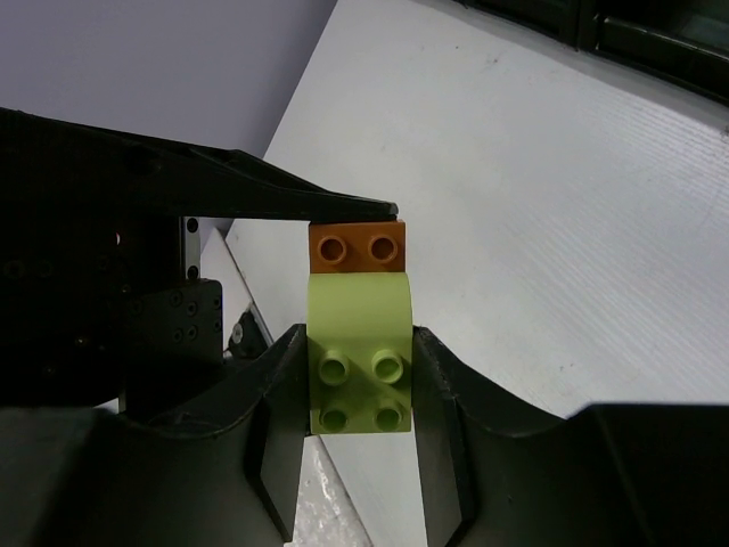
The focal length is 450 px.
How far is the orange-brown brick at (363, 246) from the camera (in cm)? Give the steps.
Physical size: about 3.1 cm
Opposite edges: (309, 248), (404, 246)
Size in pixels = sqrt((404 - 309)^2 + (248 - 246)^2) = 95 px
Depth = focal length * physical size / size in pixels = 450 * 3.1 / 95 = 14.7 cm
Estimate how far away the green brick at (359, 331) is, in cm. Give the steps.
Physical size: about 4.9 cm
Opposite edges: (358, 274), (362, 432)
Size in pixels = sqrt((362 - 358)^2 + (432 - 274)^2) = 158 px
Depth = focal length * physical size / size in pixels = 450 * 4.9 / 158 = 14.0 cm
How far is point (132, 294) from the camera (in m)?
0.15
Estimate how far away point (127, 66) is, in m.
0.55
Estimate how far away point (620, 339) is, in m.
0.29
